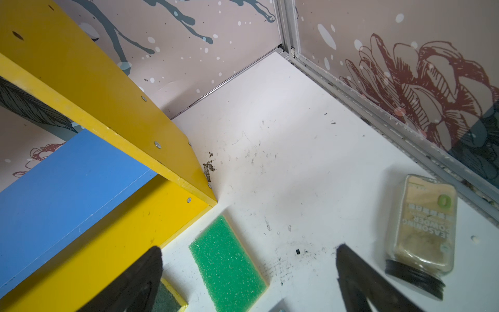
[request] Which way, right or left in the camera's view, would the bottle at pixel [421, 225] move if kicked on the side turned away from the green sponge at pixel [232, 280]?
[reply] Left.
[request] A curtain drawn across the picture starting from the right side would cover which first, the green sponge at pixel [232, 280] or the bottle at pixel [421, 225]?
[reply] The bottle.
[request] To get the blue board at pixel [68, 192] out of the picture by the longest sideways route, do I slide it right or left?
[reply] Right.
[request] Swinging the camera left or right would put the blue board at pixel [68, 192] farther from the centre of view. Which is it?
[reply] Right.
